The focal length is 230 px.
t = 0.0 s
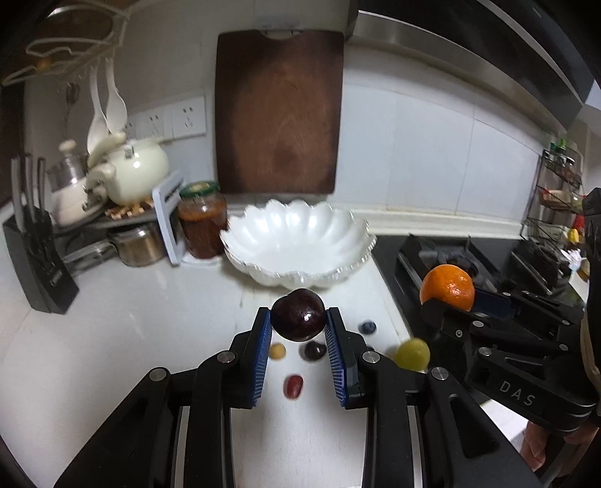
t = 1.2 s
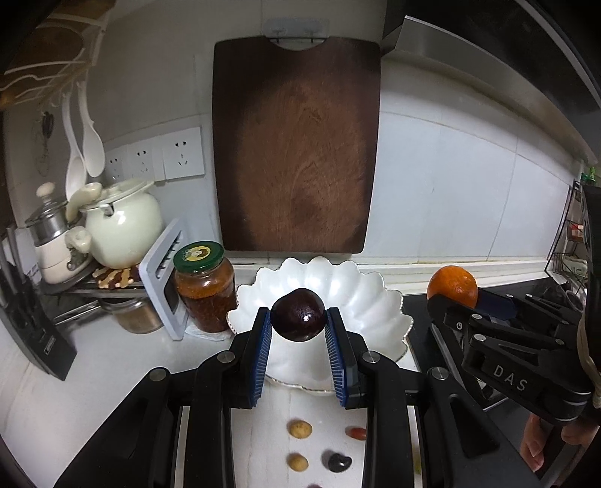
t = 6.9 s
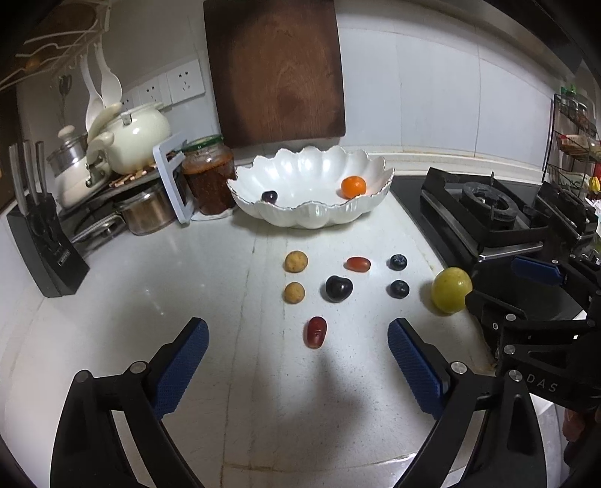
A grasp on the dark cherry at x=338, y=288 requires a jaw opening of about 29 mm.
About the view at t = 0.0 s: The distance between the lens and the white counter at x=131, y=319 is 306 mm.
